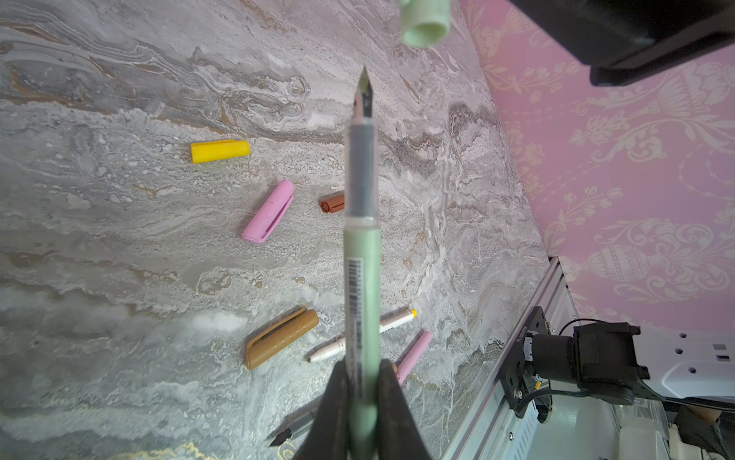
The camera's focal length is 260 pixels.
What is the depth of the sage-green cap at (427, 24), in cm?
6.2
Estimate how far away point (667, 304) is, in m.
0.540
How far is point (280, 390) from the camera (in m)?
0.193
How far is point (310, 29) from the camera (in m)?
0.287
